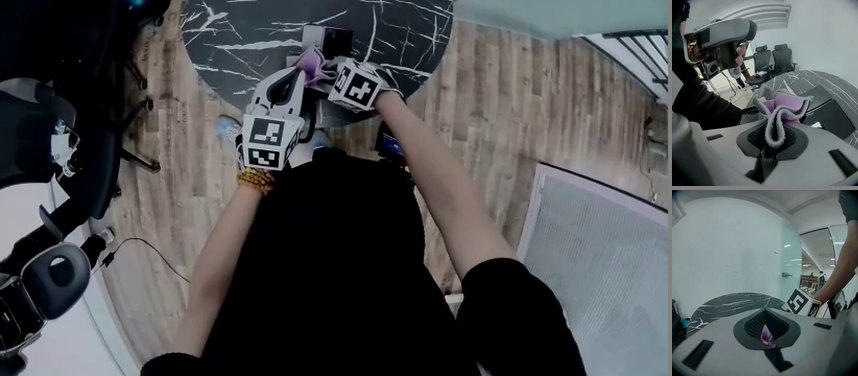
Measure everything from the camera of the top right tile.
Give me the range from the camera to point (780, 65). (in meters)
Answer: Around 1.308 m
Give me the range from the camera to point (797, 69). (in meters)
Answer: Around 1.127 m
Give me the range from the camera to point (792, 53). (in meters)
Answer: Around 1.133 m
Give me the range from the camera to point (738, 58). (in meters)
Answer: Around 0.091 m
